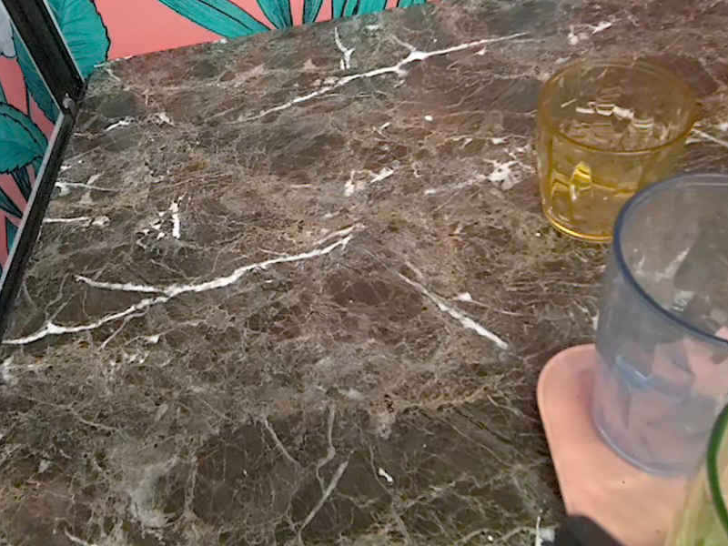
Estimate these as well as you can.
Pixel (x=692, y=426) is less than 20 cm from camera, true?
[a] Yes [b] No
b
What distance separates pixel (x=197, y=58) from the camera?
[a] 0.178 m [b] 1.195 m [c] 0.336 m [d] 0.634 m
d
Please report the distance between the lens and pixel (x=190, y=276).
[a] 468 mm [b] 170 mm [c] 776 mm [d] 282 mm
a
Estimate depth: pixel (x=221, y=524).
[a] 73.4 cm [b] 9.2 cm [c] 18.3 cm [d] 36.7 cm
d
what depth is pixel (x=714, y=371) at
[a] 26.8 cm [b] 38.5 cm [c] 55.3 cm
a
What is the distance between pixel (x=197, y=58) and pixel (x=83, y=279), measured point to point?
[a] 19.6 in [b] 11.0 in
b
